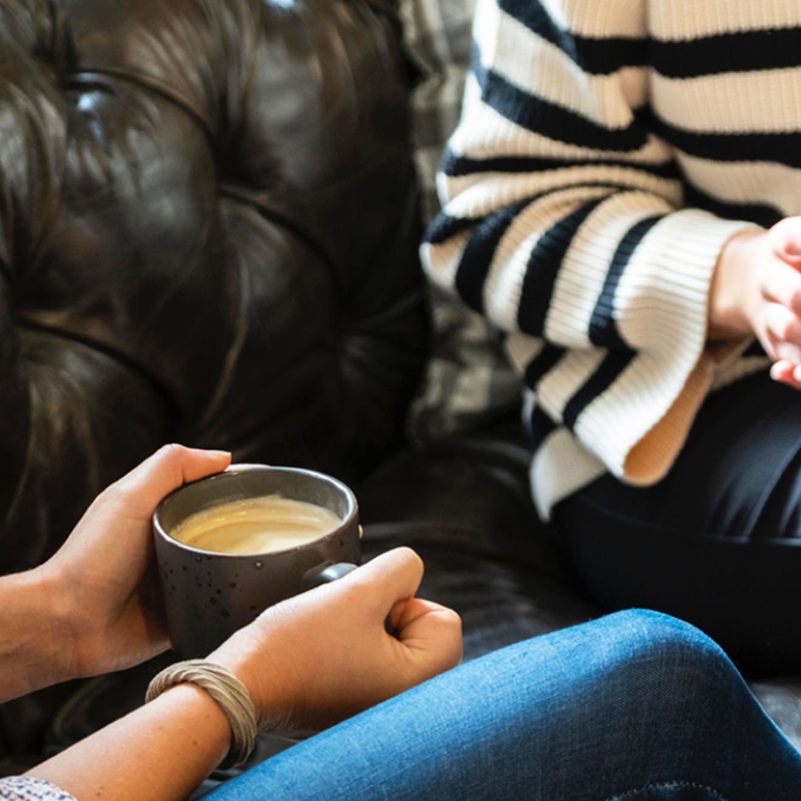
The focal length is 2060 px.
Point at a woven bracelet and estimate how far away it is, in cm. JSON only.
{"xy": [221, 699], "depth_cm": 90.4}
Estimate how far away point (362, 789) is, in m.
0.907
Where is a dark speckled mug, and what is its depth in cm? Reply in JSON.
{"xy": [244, 577], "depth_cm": 90.9}
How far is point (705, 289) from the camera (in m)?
1.258
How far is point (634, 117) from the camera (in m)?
1.334
